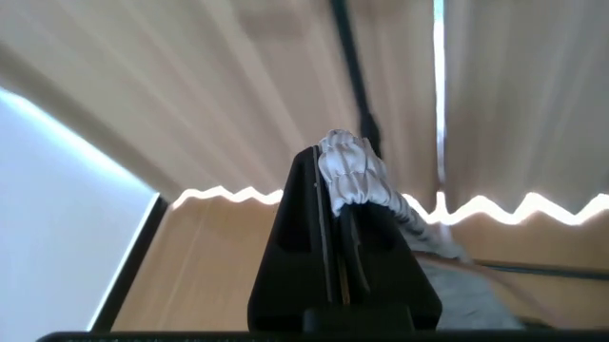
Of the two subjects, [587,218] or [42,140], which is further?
[42,140]

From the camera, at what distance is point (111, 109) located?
1113 mm

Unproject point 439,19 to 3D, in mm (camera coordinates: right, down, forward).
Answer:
(247, -262, 560)

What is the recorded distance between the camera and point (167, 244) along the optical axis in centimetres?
157.8

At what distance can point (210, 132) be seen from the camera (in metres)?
1.06

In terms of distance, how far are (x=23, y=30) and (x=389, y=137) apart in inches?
41.63

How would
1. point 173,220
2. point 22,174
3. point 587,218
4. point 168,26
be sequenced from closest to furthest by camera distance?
1. point 168,26
2. point 587,218
3. point 22,174
4. point 173,220

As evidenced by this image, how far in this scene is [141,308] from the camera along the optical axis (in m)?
1.43

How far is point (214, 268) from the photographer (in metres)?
1.41

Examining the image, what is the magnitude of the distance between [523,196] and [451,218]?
9.59 inches

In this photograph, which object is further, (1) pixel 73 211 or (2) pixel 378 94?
(1) pixel 73 211

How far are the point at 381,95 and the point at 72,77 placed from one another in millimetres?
951

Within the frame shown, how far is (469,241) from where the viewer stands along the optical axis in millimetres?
1074

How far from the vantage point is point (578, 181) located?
85.2 centimetres

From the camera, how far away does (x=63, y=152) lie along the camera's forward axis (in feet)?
4.26

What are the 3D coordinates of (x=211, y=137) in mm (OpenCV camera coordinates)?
(-307, -101, 1087)

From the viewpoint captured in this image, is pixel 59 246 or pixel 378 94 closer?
pixel 378 94

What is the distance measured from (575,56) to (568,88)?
8.2cm

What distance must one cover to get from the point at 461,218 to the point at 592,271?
0.36 meters

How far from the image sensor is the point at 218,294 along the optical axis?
1.32m

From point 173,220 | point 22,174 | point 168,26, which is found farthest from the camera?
point 173,220

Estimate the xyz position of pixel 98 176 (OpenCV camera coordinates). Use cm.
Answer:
(-91.1, 4.6, 141.2)

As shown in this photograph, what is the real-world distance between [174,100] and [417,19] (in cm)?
70.8
